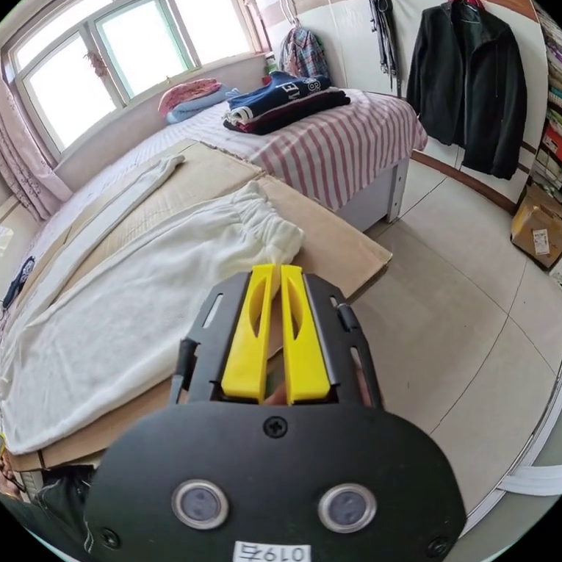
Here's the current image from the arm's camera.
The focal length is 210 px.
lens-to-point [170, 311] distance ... 282 mm
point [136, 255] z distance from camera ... 365 mm
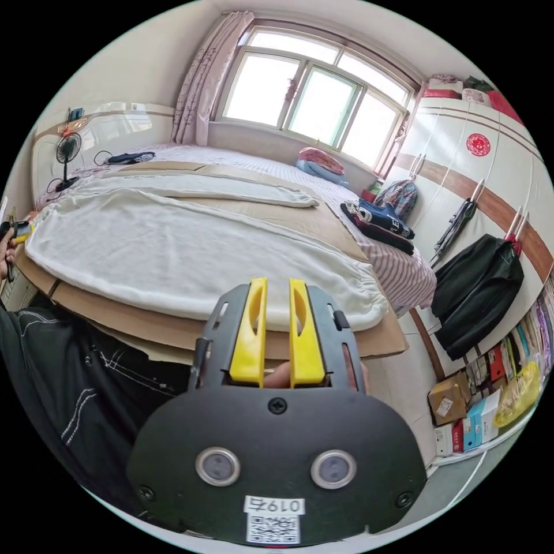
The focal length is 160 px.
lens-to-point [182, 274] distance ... 274 mm
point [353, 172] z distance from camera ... 2763 mm
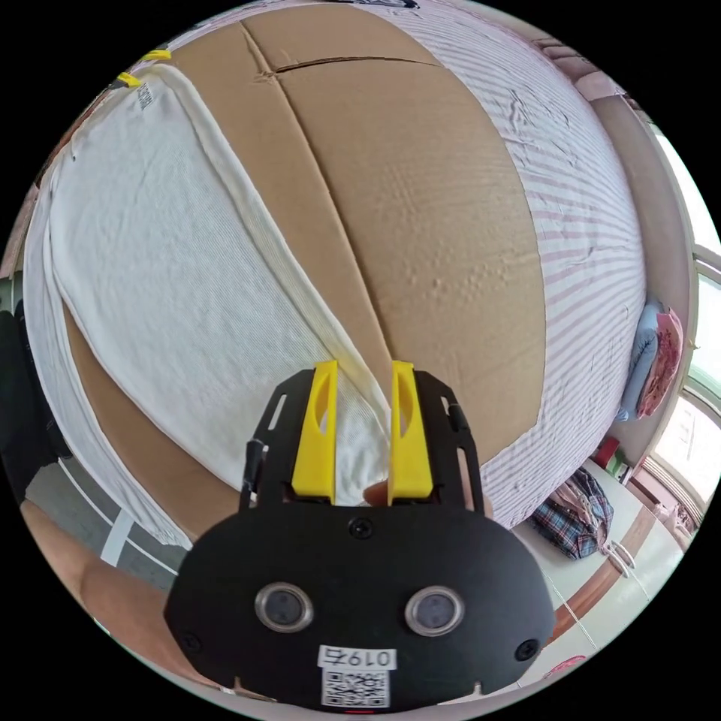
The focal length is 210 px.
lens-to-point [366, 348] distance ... 217 mm
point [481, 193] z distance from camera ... 192 mm
